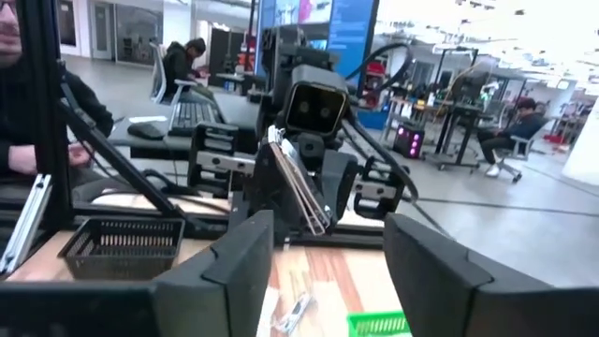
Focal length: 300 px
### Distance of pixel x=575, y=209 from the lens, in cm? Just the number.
393.7

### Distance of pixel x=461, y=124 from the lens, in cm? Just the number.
466.1

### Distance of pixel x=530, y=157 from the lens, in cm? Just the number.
523.4

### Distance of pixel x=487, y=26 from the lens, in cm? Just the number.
456.2

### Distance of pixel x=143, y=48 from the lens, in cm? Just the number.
491.1

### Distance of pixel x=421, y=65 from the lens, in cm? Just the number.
483.3

